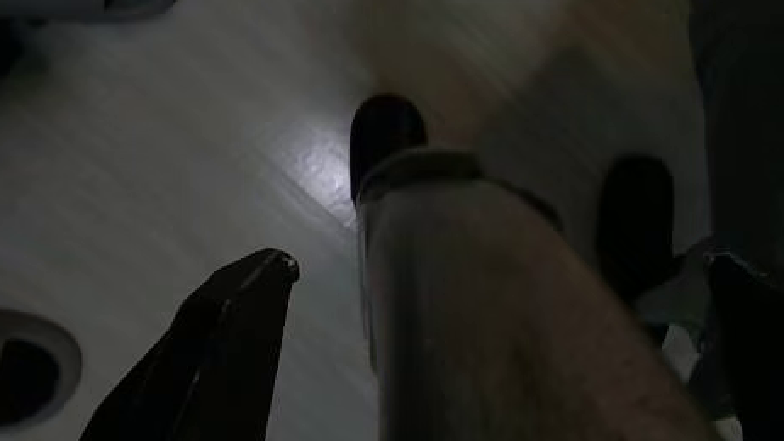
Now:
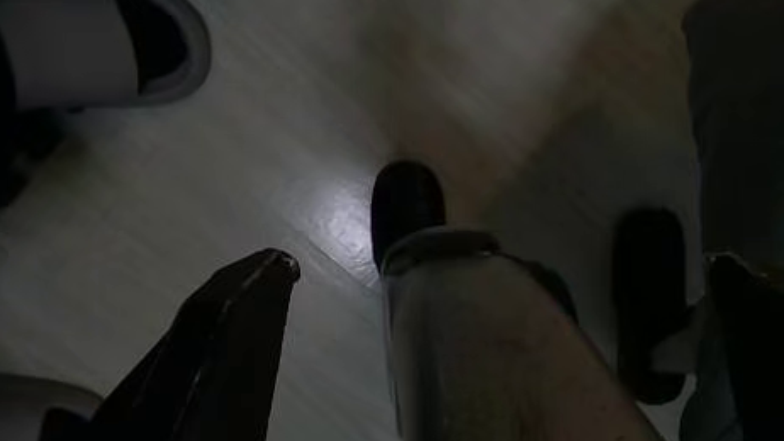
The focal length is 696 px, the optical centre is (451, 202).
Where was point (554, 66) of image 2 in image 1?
[549, 1]
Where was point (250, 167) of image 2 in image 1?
[225, 94]
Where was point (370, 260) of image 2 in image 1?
[348, 198]
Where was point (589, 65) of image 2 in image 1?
[586, 1]
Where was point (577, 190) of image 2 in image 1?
[568, 133]
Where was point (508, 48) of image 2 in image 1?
out of view
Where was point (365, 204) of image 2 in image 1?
[345, 139]
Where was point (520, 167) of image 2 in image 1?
[509, 105]
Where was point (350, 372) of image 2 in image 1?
[325, 312]
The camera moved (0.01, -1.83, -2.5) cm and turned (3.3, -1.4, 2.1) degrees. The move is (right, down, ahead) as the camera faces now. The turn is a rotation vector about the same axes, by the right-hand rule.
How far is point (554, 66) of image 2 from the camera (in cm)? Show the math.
Same point in image 1: (549, 1)
Lens distortion: small
Corrected for the turn = (549, 1) rotated by (-3.3, 1.4, -2.1) degrees = (558, 39)
Parallax in y = 39 - 66 = -27 px
Pixels from centre = 39 - 202 = -163 px
Depth = (focal length * move down - pixels from centre * move ahead) / parallax = (696 * (-1.83) - (-163) * (-2.5)) / (-27) = (-1273.68 - 407.5) / (-27) = -1681.18 / (-27) = 62.3 cm
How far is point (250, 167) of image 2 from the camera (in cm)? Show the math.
Same point in image 1: (225, 94)
Lens distortion: small
Corrected for the turn = (225, 94) rotated by (-3.3, 1.4, -2.1) degrees = (242, 143)
Parallax in y = 143 - 167 = -24 px
Pixels from centre = 143 - 202 = -59 px
Depth = (focal length * move down - pixels from centre * move ahead) / parallax = (696 * (-1.83) - (-59) * (-2.5)) / (-24) = (-1273.68 - 147.5) / (-24) = -1421.18 / (-24) = 59.2 cm
